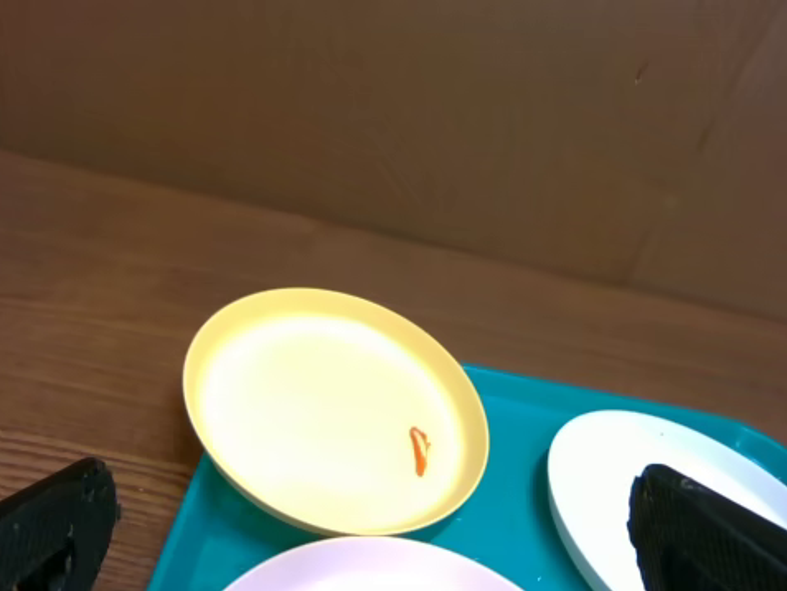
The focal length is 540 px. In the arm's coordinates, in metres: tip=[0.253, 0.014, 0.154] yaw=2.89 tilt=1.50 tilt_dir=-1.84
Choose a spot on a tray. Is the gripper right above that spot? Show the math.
Tray: pixel (226, 535)
Spot straight below the gripper: below the picture
Offset right in the picture ≈ -0.034 m
Offset up in the picture ≈ 0.100 m
Picture right, in the arm's axes = (cos(yaw), sin(yaw)) = (cos(2.89), sin(2.89)) = (-0.969, 0.249)
Picture up, in the arm's axes = (-sin(yaw), cos(yaw)) = (-0.249, -0.969)
Move = offset right × picture right + offset up × picture up = -0.034 × (-0.969, 0.249) + 0.100 × (-0.249, -0.969) = (0.008, -0.105) m
Target = tip + move = (0.253, 0.014) + (0.008, -0.105) = (0.261, -0.091) m
Length of the move = √(0.008² + (-0.105)²) = 0.105 m
Lined up (within 0.02 m)? 0.105 ≥ 0.02, so no
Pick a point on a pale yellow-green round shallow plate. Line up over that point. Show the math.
Pale yellow-green round shallow plate: pixel (322, 380)
Spot straight below the gripper: below the picture
Offset right in the picture ≈ 0.001 m
Offset up in the picture ≈ 0.210 m
Picture right, in the arm's axes = (cos(yaw), sin(yaw)) = (cos(2.89), sin(2.89)) = (-0.969, 0.249)
Picture up, in the arm's axes = (-sin(yaw), cos(yaw)) = (-0.249, -0.969)
Move = offset right × picture right + offset up × picture up = 0.001 × (-0.969, 0.249) + 0.210 × (-0.249, -0.969) = (-0.053, -0.203) m
Target = tip + move = (0.253, 0.014) + (-0.053, -0.203) = (0.200, -0.189) m
Length of the move = √((-0.053)² + (-0.203)²) = 0.210 m
Already lined up (within 0.02 m)? 0.210 ≥ 0.02, so no
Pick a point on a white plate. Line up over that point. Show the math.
White plate: pixel (611, 443)
Spot straight below the gripper: below the picture
Offset right in the picture ≈ 0.201 m
Offset up in the picture ≈ 0.200 m
Picture right, in the arm's axes = (cos(yaw), sin(yaw)) = (cos(2.89), sin(2.89)) = (-0.969, 0.249)
Picture up, in the arm's axes = (-sin(yaw), cos(yaw)) = (-0.249, -0.969)
Move = offset right × picture right + offset up × picture up = 0.201 × (-0.969, 0.249) + 0.200 × (-0.249, -0.969) = (-0.245, -0.144) m
Target = tip + move = (0.253, 0.014) + (-0.245, -0.144) = (0.008, -0.130) m
Length of the move = √((-0.245)² + (-0.144)²) = 0.284 m
Already lined up (within 0.02 m)? 0.284 ≥ 0.02, so no
